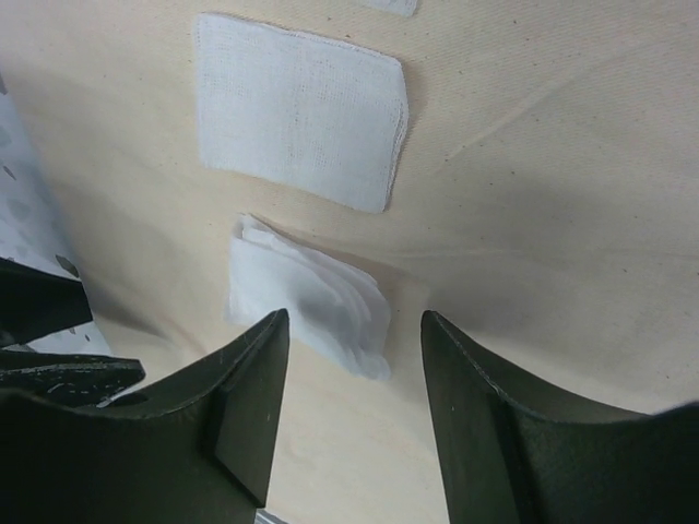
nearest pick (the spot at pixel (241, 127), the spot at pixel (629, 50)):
spot at pixel (629, 50)
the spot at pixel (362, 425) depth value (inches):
8.6
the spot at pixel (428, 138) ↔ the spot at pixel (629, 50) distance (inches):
1.9
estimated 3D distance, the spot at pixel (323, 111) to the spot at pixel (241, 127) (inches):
1.3
